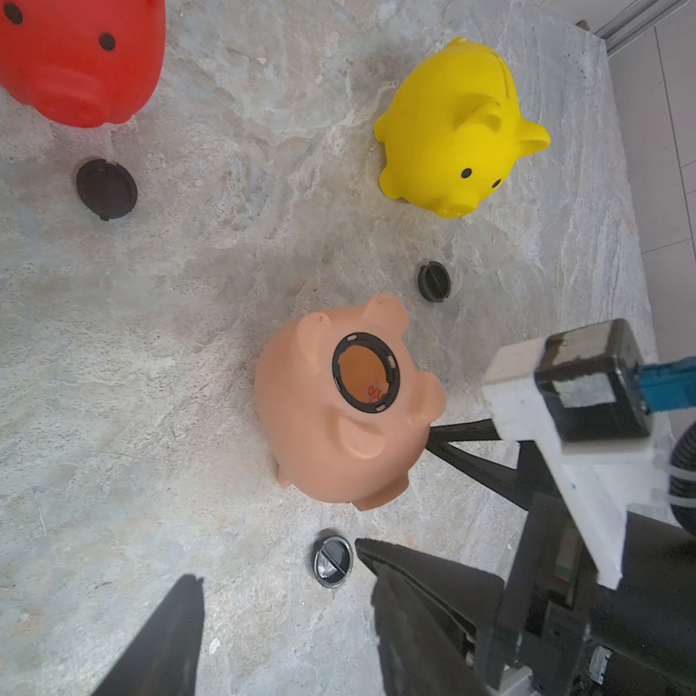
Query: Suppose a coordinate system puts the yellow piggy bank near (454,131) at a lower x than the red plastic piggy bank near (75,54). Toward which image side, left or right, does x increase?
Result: left
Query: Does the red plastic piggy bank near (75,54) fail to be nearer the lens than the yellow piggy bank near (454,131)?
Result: no
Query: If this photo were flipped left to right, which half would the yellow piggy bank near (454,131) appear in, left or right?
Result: left
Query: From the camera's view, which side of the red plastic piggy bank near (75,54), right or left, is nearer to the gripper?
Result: right
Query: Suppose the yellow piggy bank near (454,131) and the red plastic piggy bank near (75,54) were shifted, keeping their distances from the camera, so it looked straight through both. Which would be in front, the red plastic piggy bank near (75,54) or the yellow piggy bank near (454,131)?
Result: the red plastic piggy bank
